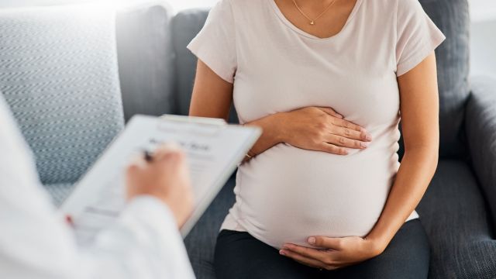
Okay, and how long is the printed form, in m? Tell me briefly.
Roughly 0.270 m.
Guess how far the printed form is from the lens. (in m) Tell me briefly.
Roughly 1.083 m from the viewpoint.
